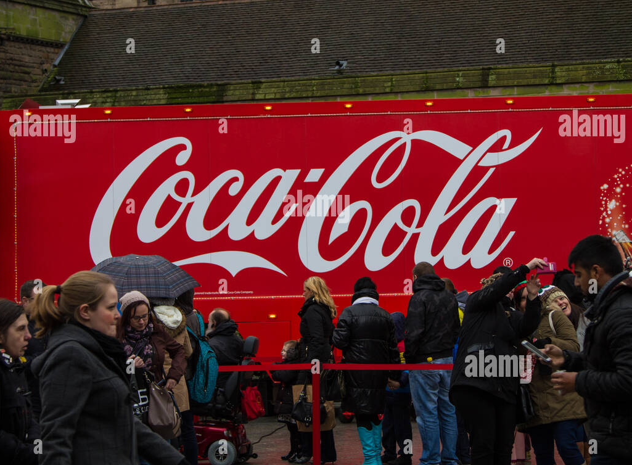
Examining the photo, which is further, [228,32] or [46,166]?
[228,32]

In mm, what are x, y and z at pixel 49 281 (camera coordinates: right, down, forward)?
(-3675, 676, 13702)

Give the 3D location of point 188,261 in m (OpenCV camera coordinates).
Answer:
(-1.70, 0.39, 13.28)

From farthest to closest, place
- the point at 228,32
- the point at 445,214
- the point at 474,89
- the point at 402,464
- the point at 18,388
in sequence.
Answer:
1. the point at 228,32
2. the point at 474,89
3. the point at 445,214
4. the point at 402,464
5. the point at 18,388

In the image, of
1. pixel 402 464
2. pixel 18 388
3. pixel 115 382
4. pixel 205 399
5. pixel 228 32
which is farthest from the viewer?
pixel 228 32

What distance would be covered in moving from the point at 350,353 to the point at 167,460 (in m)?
5.27

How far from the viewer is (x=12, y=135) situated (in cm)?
1351

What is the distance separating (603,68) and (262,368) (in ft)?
52.4

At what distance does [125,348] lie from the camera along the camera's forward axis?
25.4ft

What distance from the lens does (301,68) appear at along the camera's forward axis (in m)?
27.1

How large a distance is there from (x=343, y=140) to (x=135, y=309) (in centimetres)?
610

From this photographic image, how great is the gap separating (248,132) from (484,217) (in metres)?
3.33

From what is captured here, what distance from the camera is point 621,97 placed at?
1302 cm

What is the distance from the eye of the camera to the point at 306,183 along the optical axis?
43.6 feet

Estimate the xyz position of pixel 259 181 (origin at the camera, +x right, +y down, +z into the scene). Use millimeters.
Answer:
(-757, -687, 13252)

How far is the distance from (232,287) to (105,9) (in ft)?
79.5

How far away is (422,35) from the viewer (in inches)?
1082

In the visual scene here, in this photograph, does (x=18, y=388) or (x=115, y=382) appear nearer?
(x=115, y=382)

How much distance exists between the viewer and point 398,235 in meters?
13.1

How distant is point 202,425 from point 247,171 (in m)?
3.81

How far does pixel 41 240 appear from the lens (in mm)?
13587

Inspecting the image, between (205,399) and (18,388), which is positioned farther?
(205,399)

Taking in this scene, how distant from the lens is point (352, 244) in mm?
13117
